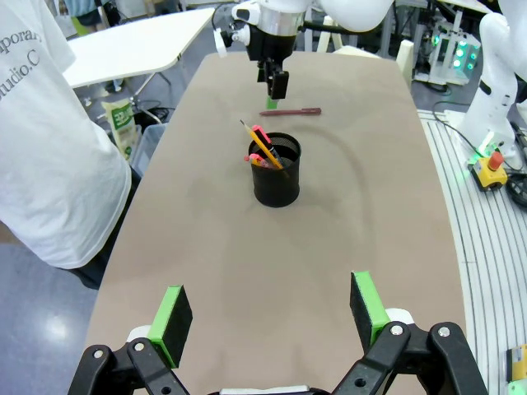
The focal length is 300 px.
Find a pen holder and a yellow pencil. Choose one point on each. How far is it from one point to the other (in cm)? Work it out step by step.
Pen holder: pixel (277, 188), depth ~ 47.6 cm
Yellow pencil: pixel (273, 160), depth ~ 45.0 cm
Offset in the image plane ~ 4.3 cm
Depth offset = 47.6 - 45.0 = 2.6 cm
Distance = sqrt(offset in the image plane**2 + depth offset**2) = sqrt(4.3**2 + 2.6**2) = 5.0 cm
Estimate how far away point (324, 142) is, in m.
0.601
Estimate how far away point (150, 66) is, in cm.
87.9
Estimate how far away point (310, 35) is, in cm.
239.0
